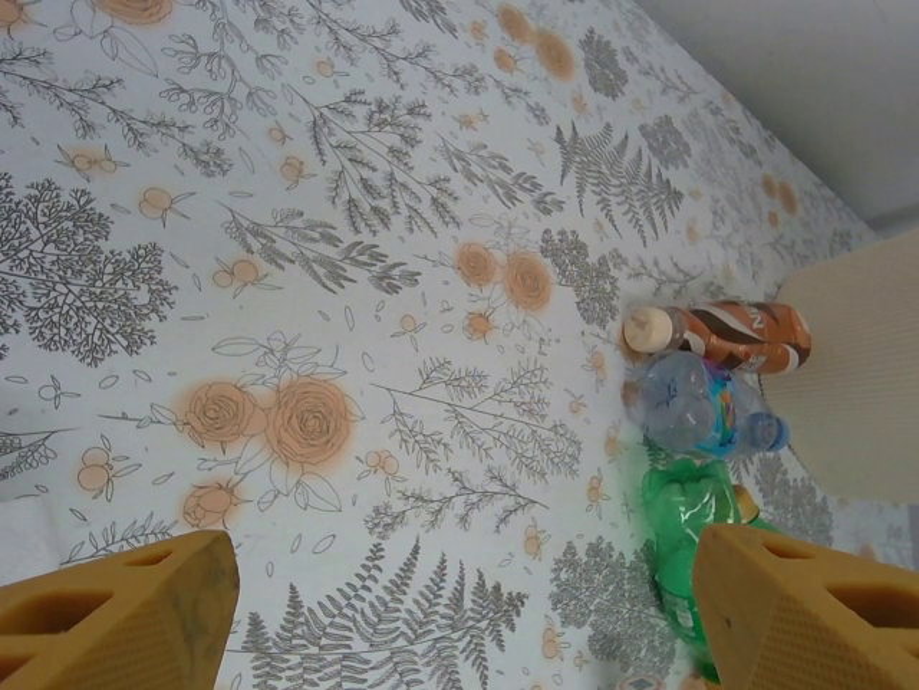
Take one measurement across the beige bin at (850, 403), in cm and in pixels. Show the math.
True size: about 22.5 cm
Edges: (840, 258), (840, 495)
Size in pixels = 495 - 258 = 237 px
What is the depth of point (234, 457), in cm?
25.0
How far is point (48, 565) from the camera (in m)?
0.206
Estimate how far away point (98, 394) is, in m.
0.225
